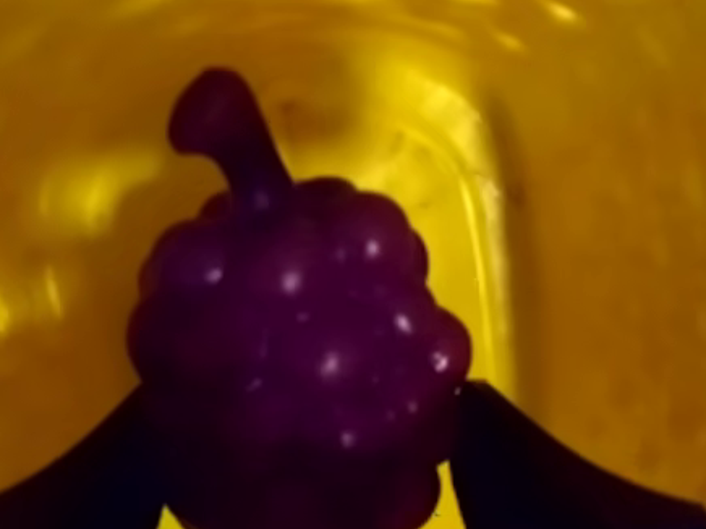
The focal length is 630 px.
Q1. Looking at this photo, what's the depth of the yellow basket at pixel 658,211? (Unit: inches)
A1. It's about 5.3 in away.

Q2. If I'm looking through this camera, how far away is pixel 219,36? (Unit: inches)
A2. Approximately 6.0 in.

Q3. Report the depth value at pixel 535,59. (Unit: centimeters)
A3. 14.9 cm, roughly.

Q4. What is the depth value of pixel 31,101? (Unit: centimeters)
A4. Roughly 12.8 cm from the viewpoint.

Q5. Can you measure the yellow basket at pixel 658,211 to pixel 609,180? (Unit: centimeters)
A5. Just about 1.7 cm.

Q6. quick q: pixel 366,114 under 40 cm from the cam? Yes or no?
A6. Yes.

